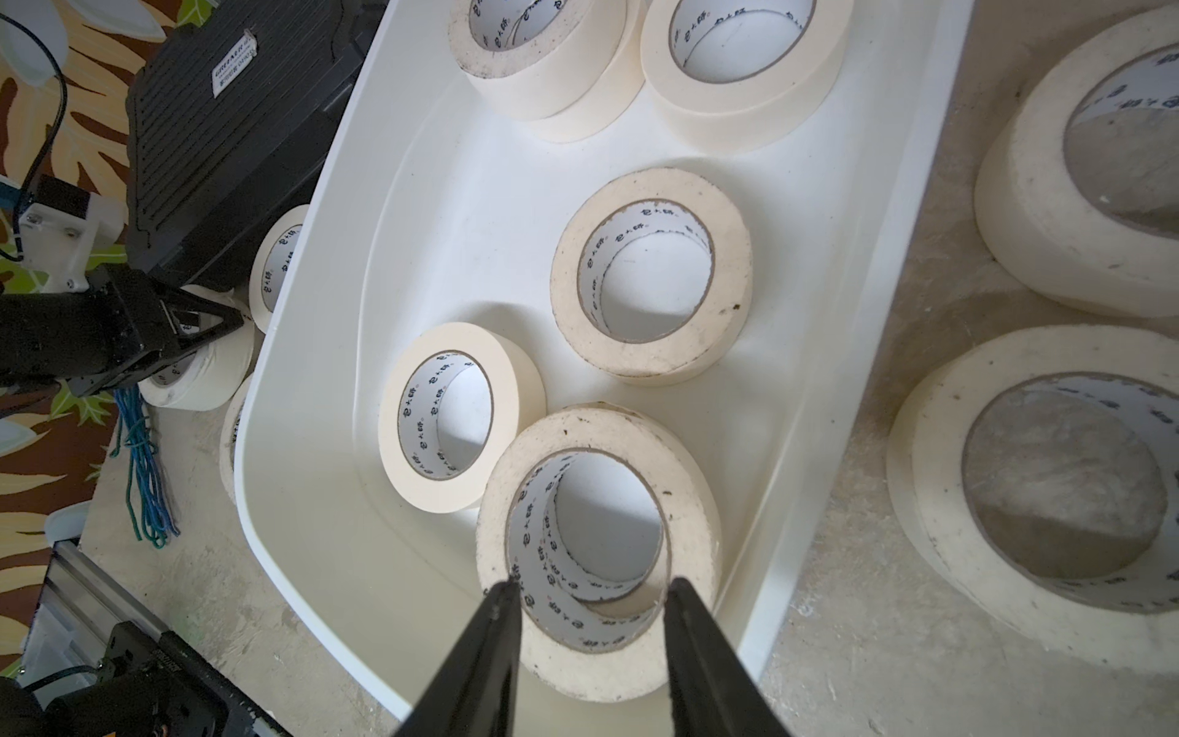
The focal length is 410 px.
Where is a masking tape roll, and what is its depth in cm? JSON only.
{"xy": [657, 201], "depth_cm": 24.2}
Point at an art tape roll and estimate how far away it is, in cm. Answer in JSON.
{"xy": [595, 653], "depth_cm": 17.5}
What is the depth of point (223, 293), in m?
0.428
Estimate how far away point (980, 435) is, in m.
0.197
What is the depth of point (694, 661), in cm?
7.2
